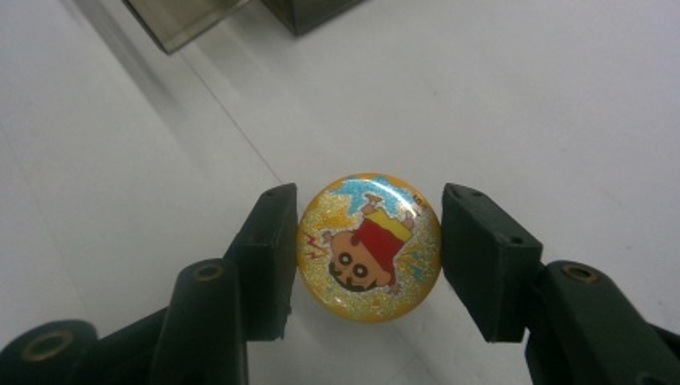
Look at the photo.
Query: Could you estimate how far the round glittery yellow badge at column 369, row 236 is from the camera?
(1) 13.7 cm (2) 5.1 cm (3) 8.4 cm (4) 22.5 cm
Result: (3) 8.4 cm
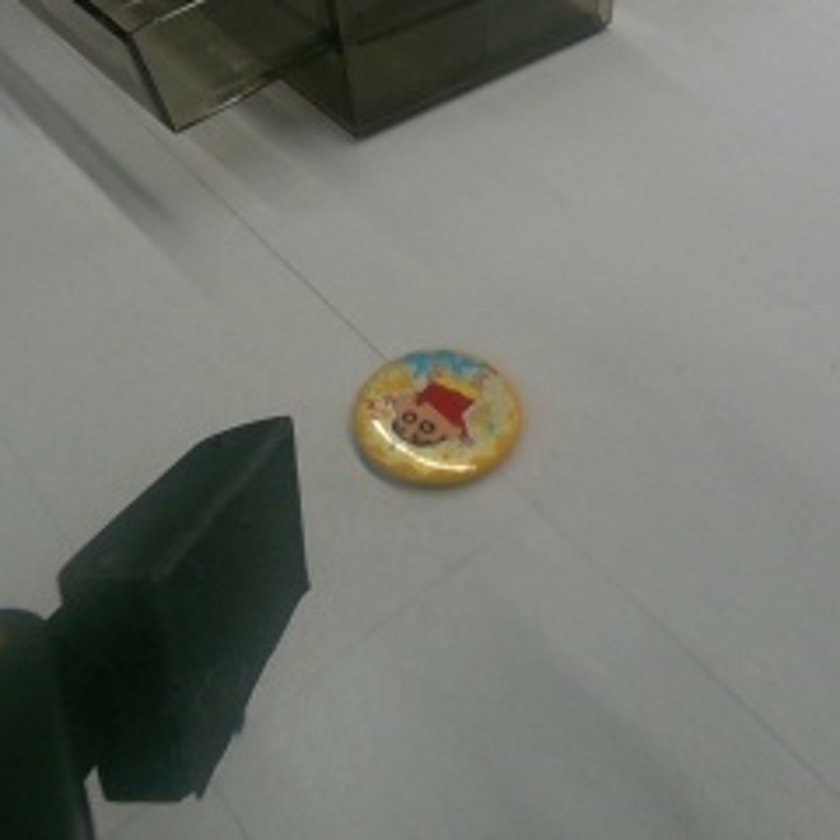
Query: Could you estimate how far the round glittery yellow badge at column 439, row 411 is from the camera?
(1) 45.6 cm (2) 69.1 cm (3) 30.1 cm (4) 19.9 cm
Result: (4) 19.9 cm
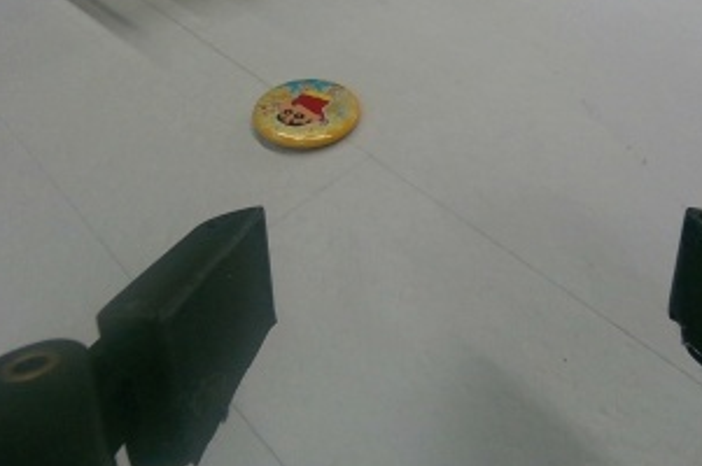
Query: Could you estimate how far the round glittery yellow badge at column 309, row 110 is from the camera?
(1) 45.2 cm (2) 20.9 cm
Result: (2) 20.9 cm
